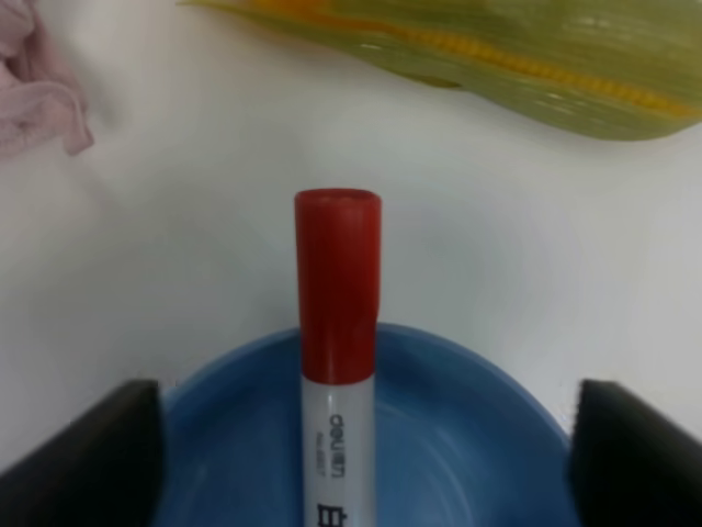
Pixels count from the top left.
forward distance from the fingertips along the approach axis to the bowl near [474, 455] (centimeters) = 5.4
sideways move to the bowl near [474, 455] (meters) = 0.033 right
